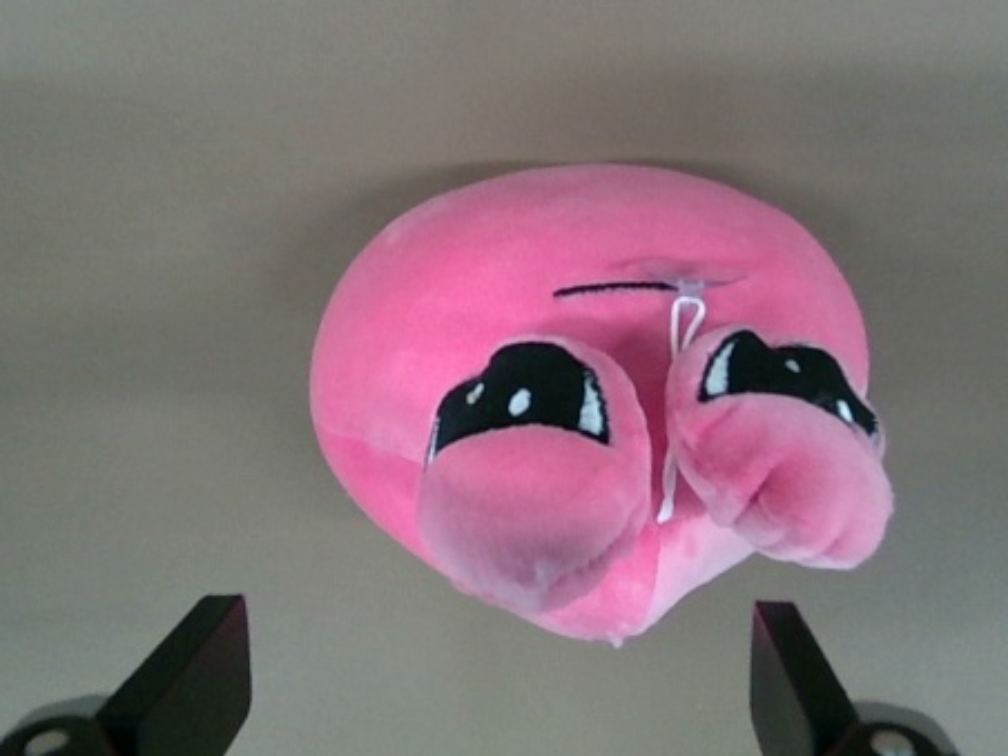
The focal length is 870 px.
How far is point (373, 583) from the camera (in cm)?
40.7
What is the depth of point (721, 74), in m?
0.320
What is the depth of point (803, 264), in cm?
25.9
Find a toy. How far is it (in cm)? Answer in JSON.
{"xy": [518, 306], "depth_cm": 22.7}
